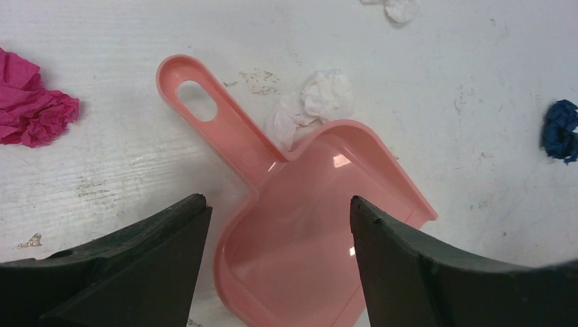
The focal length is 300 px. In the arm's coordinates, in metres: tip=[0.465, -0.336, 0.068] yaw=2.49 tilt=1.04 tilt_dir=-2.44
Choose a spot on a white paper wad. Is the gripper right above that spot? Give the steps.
White paper wad: at (317, 102)
Where the gripper would land: (258, 200)
Gap right in the picture ~ 0.037 m
Gap up in the picture ~ 0.066 m
Picture right, in the arm's axes = (cos(yaw), sin(yaw)) = (cos(2.49), sin(2.49)) = (-0.795, 0.606)
Picture up, in the arm's axes = (-sin(yaw), cos(yaw)) = (-0.606, -0.795)
Move = gap right * picture right + gap up * picture up = 0.037 * (-0.795, 0.606) + 0.066 * (-0.606, -0.795) = (-0.069, -0.030) m
Goal = tip + move = (0.465, -0.336) + (-0.069, -0.030) = (0.396, -0.366) m
Distance to move = sqrt((-0.069)**2 + (-0.030)**2) = 0.075 m
Lined up (within 0.02 m)? 0.075 >= 0.02, so no
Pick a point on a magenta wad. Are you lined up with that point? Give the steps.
Magenta wad: at (31, 102)
Where the gripper would land: (258, 200)
Gap right in the picture ~ -0.121 m
Gap up in the picture ~ 0.050 m
Picture right, in the arm's axes = (cos(yaw), sin(yaw)) = (cos(2.49), sin(2.49)) = (-0.795, 0.606)
Picture up, in the arm's axes = (-sin(yaw), cos(yaw)) = (-0.606, -0.795)
Move = gap right * picture right + gap up * picture up = -0.121 * (-0.795, 0.606) + 0.050 * (-0.606, -0.795) = (0.066, -0.113) m
Goal = tip + move = (0.465, -0.336) + (0.066, -0.113) = (0.531, -0.449) m
Distance to move = sqrt(0.066**2 + (-0.113)**2) = 0.131 m
Lined up (within 0.02 m)? 0.131 >= 0.02, so no
